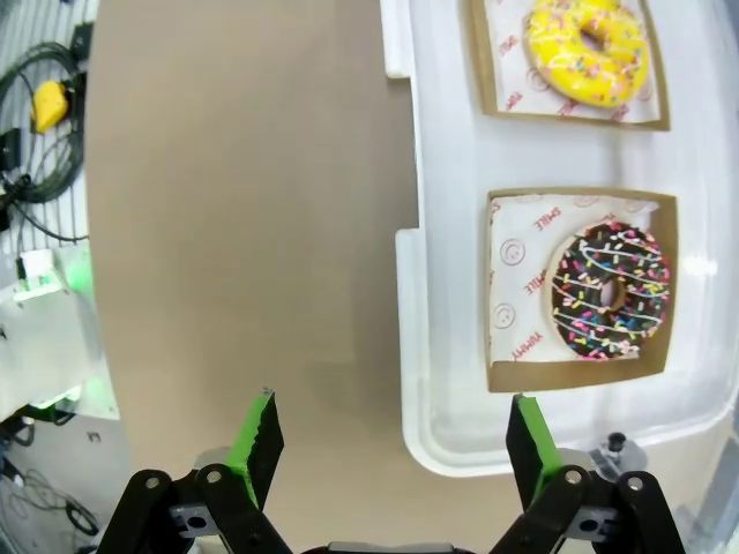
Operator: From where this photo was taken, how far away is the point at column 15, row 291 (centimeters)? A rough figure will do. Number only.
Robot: 39
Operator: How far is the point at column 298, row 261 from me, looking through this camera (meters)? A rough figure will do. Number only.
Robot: 0.30
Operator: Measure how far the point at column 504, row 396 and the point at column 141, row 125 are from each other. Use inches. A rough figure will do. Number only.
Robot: 14
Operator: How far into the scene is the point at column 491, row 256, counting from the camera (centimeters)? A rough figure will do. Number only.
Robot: 28
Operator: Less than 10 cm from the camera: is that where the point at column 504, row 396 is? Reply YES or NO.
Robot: NO
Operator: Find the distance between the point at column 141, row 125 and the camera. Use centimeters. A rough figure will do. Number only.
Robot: 28
